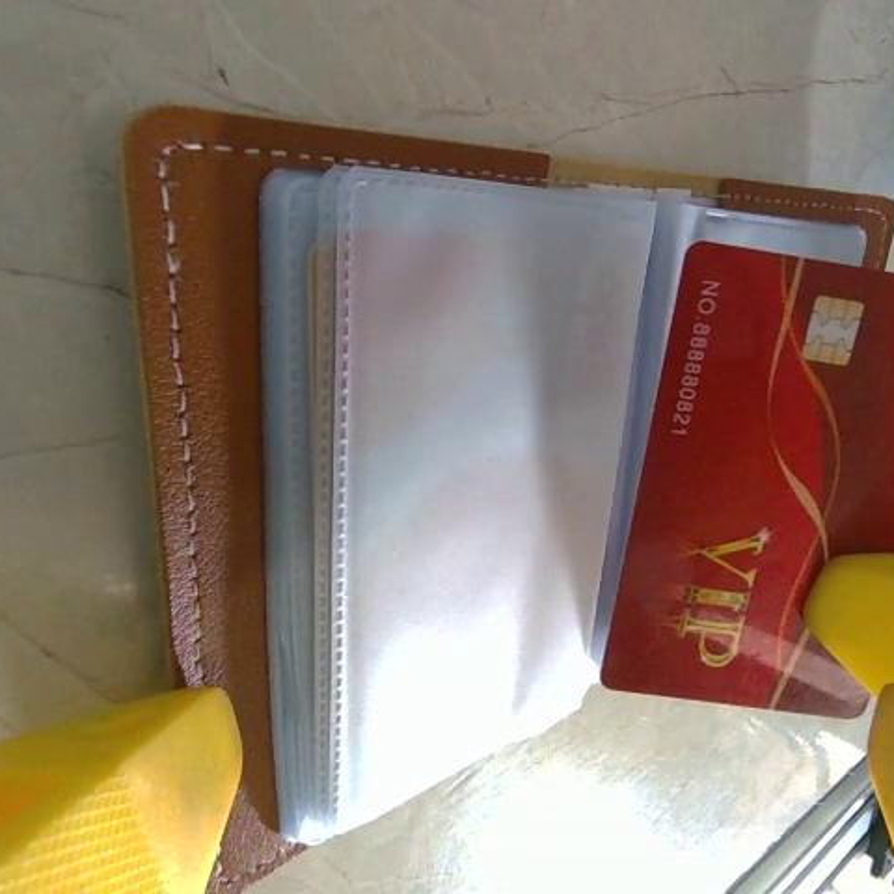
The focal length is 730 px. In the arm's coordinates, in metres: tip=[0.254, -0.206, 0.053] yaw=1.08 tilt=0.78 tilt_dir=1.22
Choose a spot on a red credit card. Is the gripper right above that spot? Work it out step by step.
Red credit card: at (814, 380)
Going straight down, the gripper lands at: (435, 644)
Offset right in the image ~ 0.064 m
Offset up in the image ~ 0.033 m
Image right, in the arm's axes = (cos(yaw), sin(yaw)) = (cos(1.08), sin(1.08)) = (0.471, 0.882)
Image up, in the arm's axes = (-sin(yaw), cos(yaw)) = (-0.882, 0.471)
Move = offset right * image right + offset up * image up = 0.064 * (0.471, 0.882) + 0.033 * (-0.882, 0.471) = (0.001, 0.072) m
Target = tip + move = (0.254, -0.206) + (0.001, 0.072) = (0.255, -0.134) m
Length of the move = sqrt(0.001**2 + 0.072**2) = 0.072 m
Lined up (within 0.02 m)? 0.072 >= 0.02, so no
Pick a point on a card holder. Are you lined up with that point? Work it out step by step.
Card holder: at (198, 162)
Going straight down, the gripper lands at: (435, 644)
Offset right in the image ~ -0.021 m
Offset up in the image ~ 0.068 m
Image right, in the arm's axes = (cos(yaw), sin(yaw)) = (cos(1.08), sin(1.08)) = (0.471, 0.882)
Image up, in the arm's axes = (-sin(yaw), cos(yaw)) = (-0.882, 0.471)
Move = offset right * image right + offset up * image up = -0.021 * (0.471, 0.882) + 0.068 * (-0.882, 0.471) = (-0.070, 0.014) m
Target = tip + move = (0.254, -0.206) + (-0.070, 0.014) = (0.184, -0.192) m
Length of the move = sqrt((-0.070)**2 + 0.014**2) = 0.071 m
Lined up (within 0.02 m)? 0.071 >= 0.02, so no
